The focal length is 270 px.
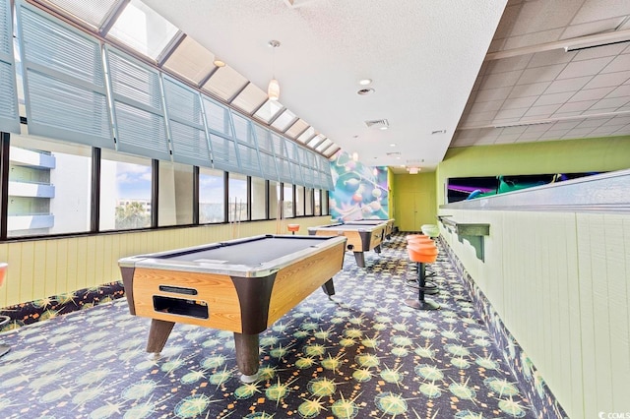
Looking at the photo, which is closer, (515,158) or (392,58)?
(392,58)

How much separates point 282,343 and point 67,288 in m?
2.57

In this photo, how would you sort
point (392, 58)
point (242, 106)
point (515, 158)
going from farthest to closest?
point (515, 158)
point (242, 106)
point (392, 58)

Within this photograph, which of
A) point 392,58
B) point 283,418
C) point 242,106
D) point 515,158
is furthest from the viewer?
point 515,158

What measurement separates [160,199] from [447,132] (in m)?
5.76

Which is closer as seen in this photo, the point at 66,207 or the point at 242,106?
the point at 66,207

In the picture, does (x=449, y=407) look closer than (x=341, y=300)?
Yes

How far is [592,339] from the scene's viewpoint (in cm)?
99

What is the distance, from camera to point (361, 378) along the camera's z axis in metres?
1.77

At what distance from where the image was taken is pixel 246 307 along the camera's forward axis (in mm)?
1578

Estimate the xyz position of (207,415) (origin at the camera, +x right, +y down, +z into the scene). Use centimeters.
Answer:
(-57, 109, 144)

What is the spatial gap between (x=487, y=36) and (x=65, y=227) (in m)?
4.96

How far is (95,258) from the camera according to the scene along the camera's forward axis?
3.27 m

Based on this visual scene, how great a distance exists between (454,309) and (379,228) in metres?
2.65

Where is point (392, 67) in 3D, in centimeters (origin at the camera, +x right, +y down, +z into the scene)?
(92, -169, 321)

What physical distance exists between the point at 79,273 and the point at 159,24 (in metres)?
3.51

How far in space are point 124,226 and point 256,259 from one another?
8.92 feet

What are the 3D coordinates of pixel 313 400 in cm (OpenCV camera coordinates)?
(-1, 110, 155)

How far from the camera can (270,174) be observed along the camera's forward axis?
707cm

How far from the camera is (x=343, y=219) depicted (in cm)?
1081

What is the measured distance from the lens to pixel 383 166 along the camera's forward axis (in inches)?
413

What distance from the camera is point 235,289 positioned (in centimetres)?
160

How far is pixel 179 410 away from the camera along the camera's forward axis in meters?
1.47
